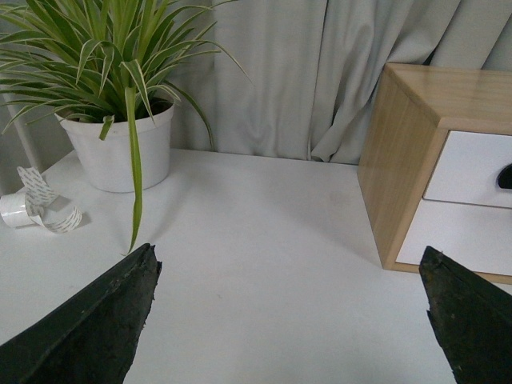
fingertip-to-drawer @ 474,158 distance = 306 mm
